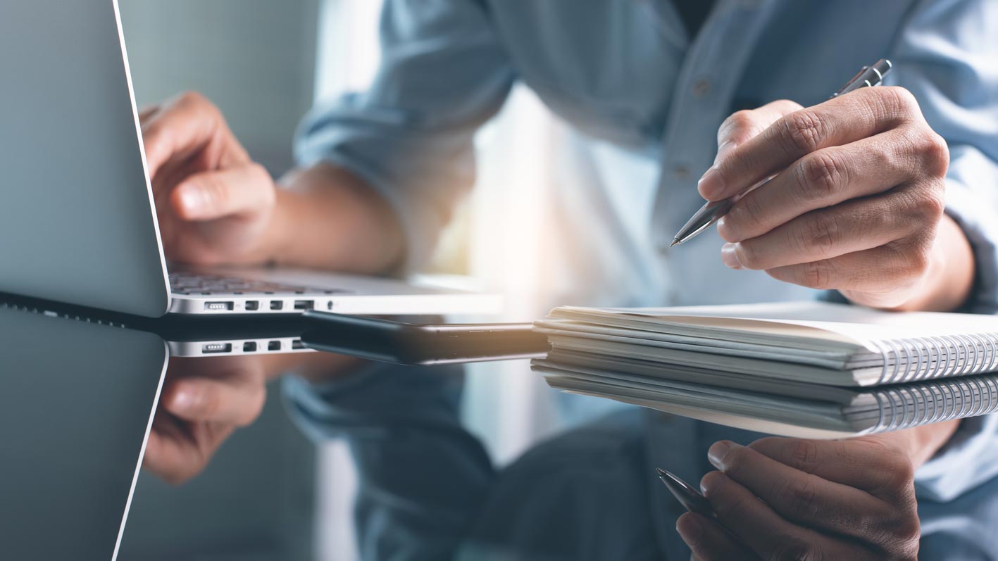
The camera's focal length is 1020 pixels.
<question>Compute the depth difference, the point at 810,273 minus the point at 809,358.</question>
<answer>About 9.6 cm.</answer>
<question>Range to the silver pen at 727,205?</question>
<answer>Looks like 46.8 cm.</answer>
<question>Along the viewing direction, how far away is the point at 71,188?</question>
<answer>The depth is 49.0 cm.</answer>
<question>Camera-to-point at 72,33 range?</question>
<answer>46.5 cm.</answer>
